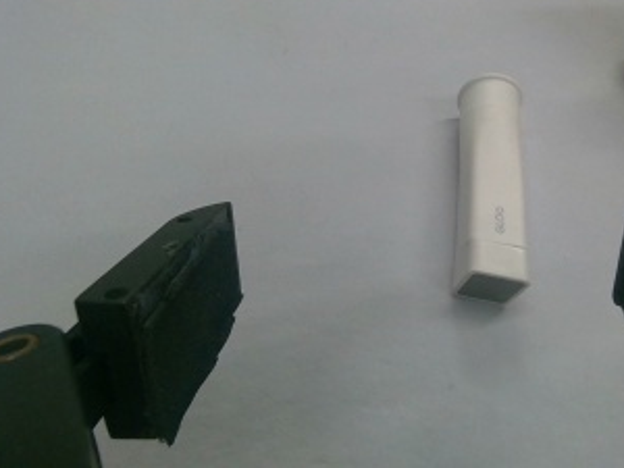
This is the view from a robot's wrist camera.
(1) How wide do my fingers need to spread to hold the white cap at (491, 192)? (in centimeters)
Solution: 2.2 cm
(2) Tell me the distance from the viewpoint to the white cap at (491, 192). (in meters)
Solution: 0.153 m
